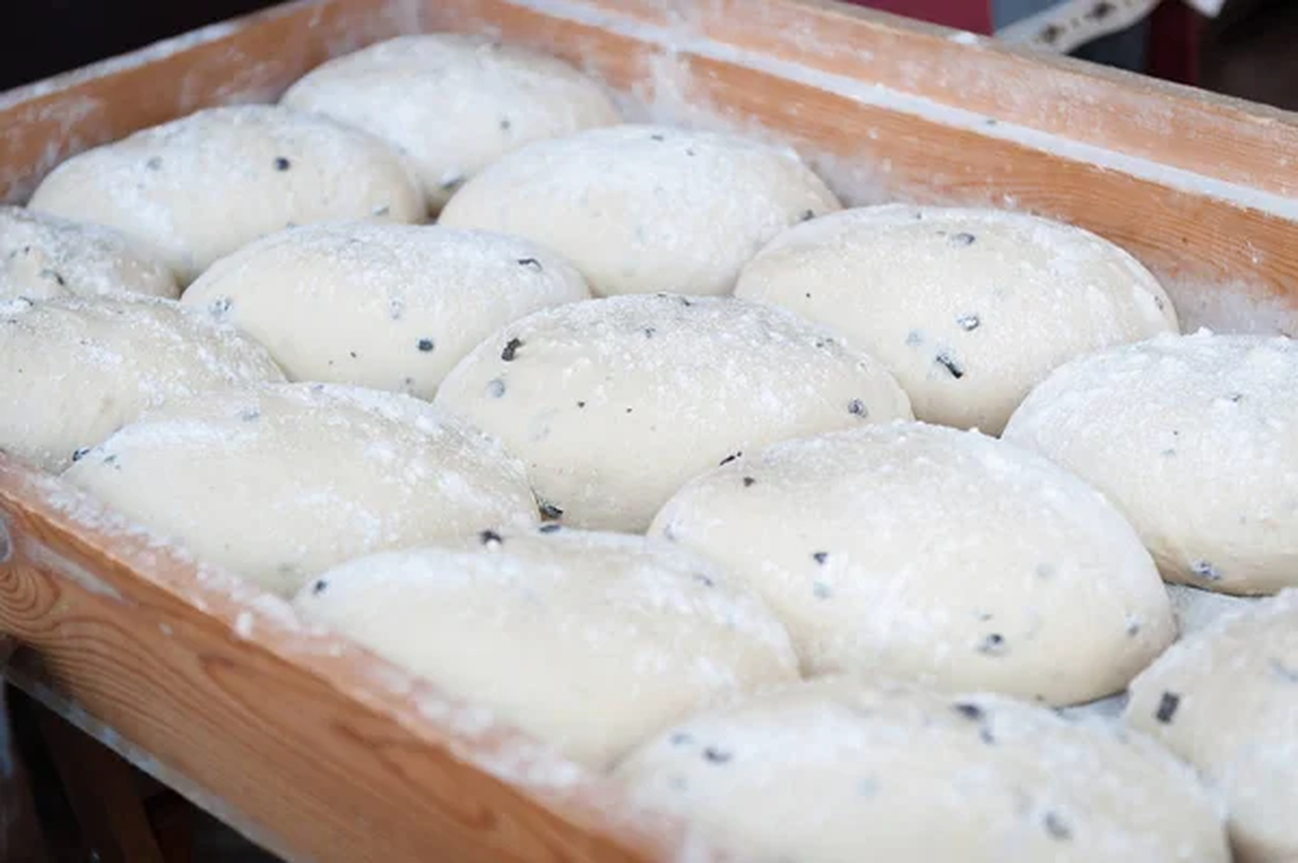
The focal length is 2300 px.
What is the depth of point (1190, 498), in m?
0.860
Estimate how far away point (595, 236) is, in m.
1.059
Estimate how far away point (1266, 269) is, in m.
0.974
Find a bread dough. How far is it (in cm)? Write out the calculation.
Pixel: (933, 561)
Edges: (678, 496), (1171, 621)
Size in pixels = sqrt((1171 - 678)^2 + (621 - 496)^2) = 509 px
True size ≈ 18.0 cm
Depth = focal length * true size / size in pixels = 2300 * 18.0 / 509 = 81.3 cm
